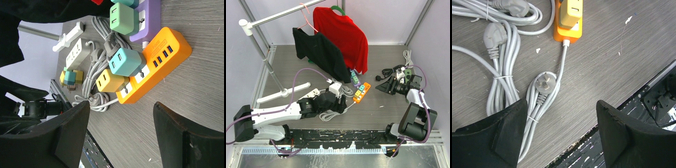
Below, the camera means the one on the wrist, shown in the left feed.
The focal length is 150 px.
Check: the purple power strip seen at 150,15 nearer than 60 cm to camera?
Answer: Yes.
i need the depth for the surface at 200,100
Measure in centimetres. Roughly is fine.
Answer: Depth: 19 cm.
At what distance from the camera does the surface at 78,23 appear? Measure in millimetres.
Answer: Estimated at 540 mm.
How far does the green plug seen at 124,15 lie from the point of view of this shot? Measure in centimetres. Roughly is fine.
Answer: It's 24 cm away.
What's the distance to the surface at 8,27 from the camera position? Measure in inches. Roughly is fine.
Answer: Roughly 10 in.
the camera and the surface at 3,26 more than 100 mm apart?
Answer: Yes.
